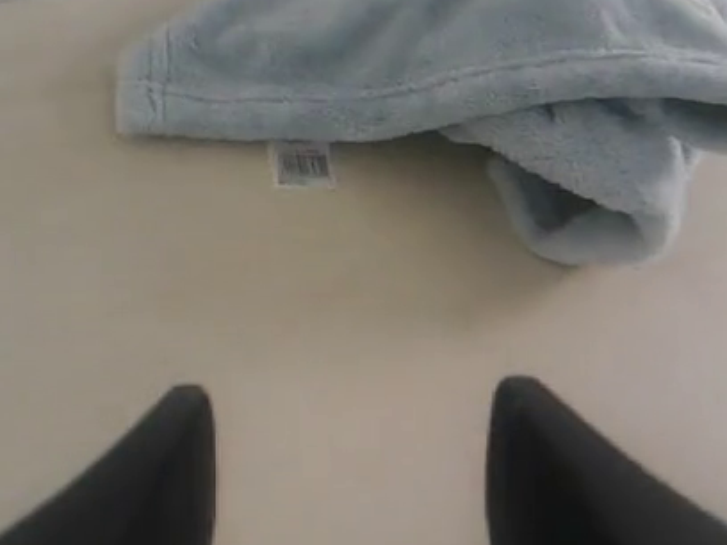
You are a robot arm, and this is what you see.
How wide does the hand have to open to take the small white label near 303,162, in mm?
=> The real-world width of the small white label near 303,162 is close to 26 mm.
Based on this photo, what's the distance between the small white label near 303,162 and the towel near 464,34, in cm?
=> The small white label near 303,162 and the towel near 464,34 sit about 9.0 cm from each other.
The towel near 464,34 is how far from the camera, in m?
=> Seen from the camera, the towel near 464,34 lies at a depth of 0.376 m.
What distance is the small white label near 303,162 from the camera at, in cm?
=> The small white label near 303,162 has a depth from the camera of 39.7 cm.
